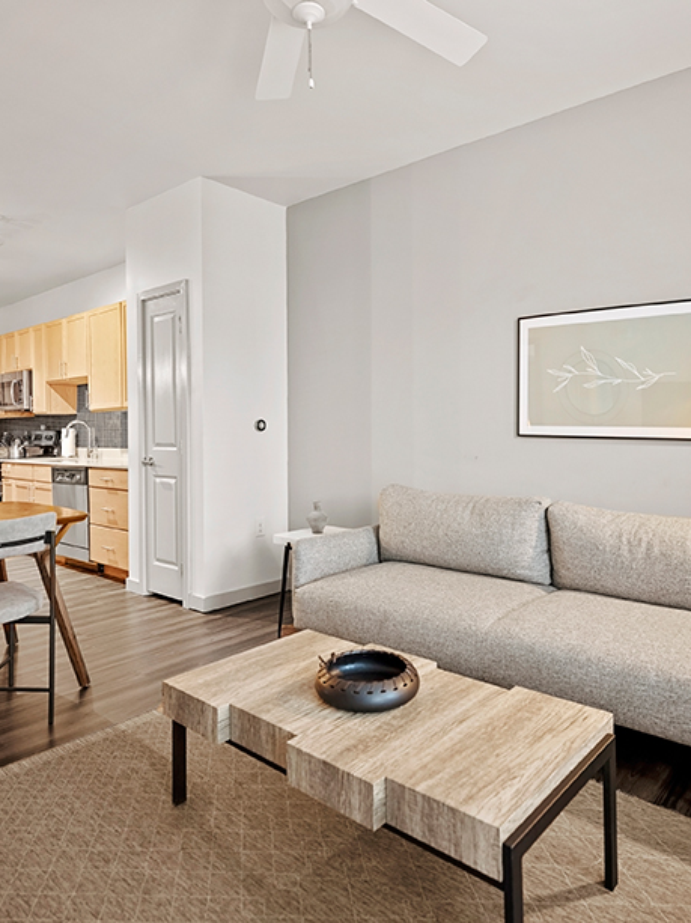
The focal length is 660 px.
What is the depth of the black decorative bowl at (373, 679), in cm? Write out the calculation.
Endpoints: (315, 680), (419, 679)
True size ≈ 27.8 cm
Apparent size = √((419 - 315)² + (680 - 679)²) = 104 px
Depth = focal length · true size / apparent size = 660 · 27.8 / 104 = 176.4 cm
